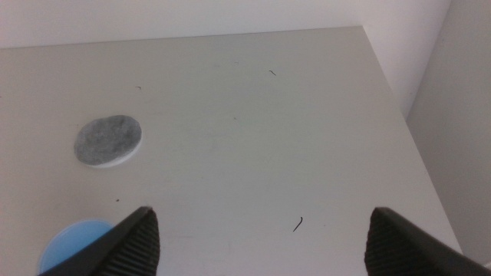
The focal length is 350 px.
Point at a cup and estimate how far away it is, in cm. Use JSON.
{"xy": [74, 244], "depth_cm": 29.7}
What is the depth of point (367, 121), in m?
0.453
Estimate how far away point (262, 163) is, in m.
0.421
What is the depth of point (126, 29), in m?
0.612
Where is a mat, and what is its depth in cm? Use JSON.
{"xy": [108, 139], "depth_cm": 46.3}
